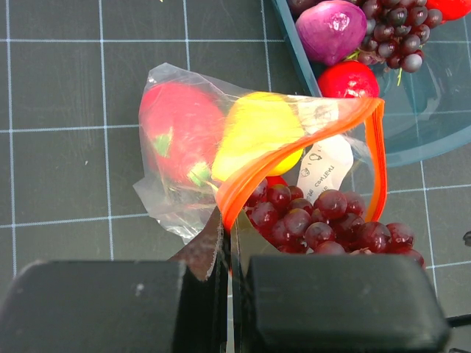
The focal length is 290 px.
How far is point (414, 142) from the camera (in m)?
0.406
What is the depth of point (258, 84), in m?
0.378
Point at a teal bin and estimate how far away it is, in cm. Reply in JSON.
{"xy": [427, 115], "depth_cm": 41.4}
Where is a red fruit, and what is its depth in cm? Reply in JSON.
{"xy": [180, 119], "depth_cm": 28.1}
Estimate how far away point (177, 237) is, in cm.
34.8
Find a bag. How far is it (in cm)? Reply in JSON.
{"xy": [195, 124], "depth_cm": 27.7}
